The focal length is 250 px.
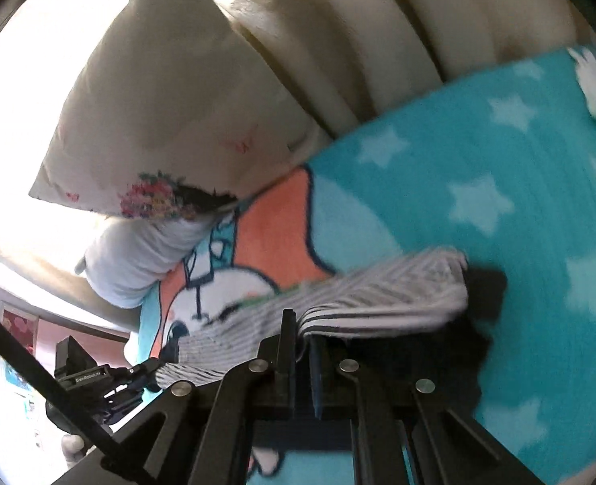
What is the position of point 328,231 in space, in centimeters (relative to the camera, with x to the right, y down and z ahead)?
(3.1, -1.1, 24.9)

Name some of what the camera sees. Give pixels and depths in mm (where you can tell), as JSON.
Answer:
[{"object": "turquoise cartoon blanket", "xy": [503, 168], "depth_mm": 150}, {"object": "pants", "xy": [334, 301]}]

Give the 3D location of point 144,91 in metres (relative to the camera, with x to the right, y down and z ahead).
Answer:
(-0.123, -0.121, 0.142)

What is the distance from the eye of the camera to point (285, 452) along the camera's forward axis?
0.598ft

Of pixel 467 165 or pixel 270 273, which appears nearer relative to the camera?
pixel 467 165

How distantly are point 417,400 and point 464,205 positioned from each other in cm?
17.0

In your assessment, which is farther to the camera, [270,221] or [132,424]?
[270,221]

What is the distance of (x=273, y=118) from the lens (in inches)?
9.08

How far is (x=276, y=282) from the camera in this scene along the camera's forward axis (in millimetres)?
271

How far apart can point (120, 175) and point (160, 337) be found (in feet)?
1.185

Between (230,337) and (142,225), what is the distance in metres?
0.279

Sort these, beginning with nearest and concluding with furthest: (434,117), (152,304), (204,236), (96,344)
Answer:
(434,117)
(204,236)
(152,304)
(96,344)

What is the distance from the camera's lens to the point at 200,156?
22.5cm

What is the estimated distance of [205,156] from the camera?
8.96 inches

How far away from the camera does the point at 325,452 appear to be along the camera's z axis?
16.1cm

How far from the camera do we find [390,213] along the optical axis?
21.3 cm

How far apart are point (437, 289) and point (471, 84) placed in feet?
0.821

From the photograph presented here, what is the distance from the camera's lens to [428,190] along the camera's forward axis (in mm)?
195
